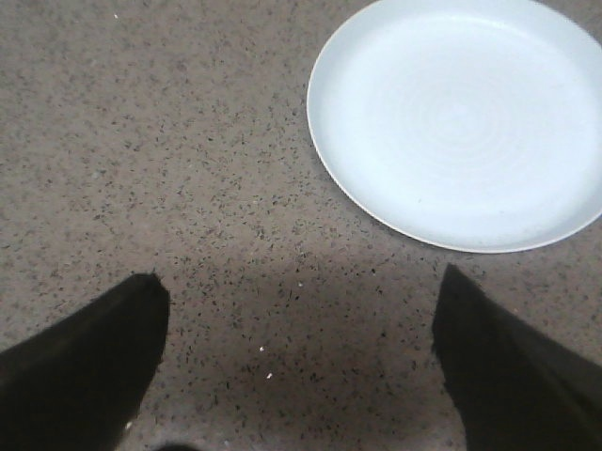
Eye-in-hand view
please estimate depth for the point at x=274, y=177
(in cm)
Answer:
27.5 cm.
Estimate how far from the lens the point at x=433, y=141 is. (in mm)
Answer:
That's 278 mm.
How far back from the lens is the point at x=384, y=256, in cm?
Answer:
Close to 25.1 cm.
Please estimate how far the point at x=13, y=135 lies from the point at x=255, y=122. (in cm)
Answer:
I get 15.4 cm.
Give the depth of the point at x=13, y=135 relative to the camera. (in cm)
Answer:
29.6 cm or so.
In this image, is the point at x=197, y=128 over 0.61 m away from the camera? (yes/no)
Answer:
No.
